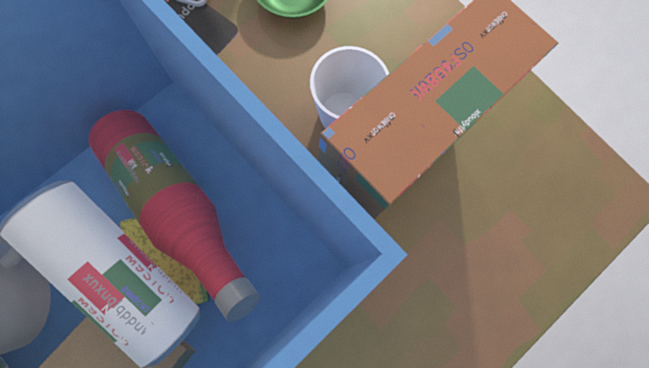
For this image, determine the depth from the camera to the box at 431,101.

10.5 inches

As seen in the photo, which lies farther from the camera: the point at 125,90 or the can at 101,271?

The point at 125,90

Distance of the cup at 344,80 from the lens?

18.3 inches

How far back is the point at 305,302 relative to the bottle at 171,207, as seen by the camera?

3.4 inches

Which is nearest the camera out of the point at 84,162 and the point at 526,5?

The point at 84,162

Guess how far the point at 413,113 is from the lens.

10.5 inches

